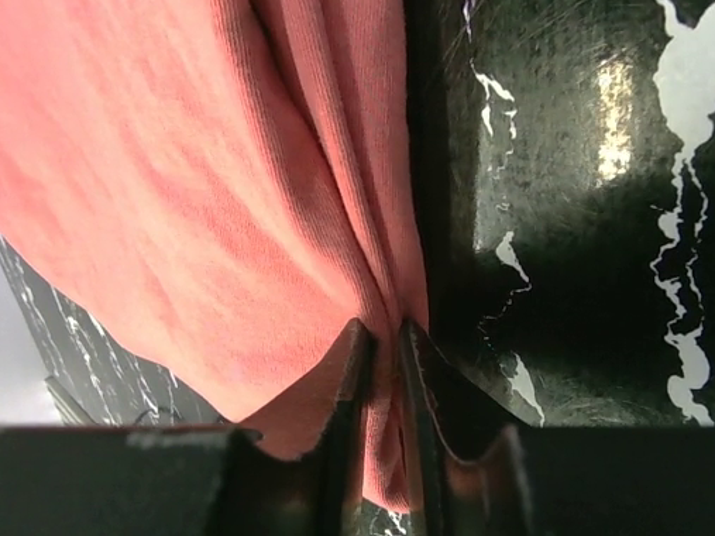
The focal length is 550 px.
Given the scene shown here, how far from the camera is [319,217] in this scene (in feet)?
0.397

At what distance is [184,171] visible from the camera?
152 mm

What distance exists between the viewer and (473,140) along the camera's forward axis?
4.56 inches

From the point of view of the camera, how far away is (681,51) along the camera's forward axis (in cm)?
8.1

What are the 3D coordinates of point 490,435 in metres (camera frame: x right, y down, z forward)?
(0.018, 0.023, 0.074)

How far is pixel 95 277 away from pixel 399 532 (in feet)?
0.534

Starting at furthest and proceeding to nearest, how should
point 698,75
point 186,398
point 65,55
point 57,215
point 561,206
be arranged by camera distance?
point 186,398
point 57,215
point 65,55
point 561,206
point 698,75

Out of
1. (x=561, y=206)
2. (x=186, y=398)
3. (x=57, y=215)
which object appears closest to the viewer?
(x=561, y=206)

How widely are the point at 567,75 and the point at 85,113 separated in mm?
155

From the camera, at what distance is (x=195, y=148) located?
5.62 inches

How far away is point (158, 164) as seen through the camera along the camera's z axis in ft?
0.522

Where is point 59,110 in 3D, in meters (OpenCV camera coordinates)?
(-0.106, -0.056, 0.200)

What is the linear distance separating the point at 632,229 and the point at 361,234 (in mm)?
55

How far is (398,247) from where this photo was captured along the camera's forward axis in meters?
0.124

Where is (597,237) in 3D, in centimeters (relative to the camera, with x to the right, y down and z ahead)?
(4.6, -0.6, 10.3)

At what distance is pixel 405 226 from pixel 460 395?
1.75 inches

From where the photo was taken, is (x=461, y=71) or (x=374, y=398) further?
(x=374, y=398)

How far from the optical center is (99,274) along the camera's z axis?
0.235 meters

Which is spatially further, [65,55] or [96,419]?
[96,419]

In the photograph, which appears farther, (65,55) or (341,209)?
(65,55)

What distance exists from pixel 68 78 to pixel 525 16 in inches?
5.94

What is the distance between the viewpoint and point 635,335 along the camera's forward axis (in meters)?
0.105
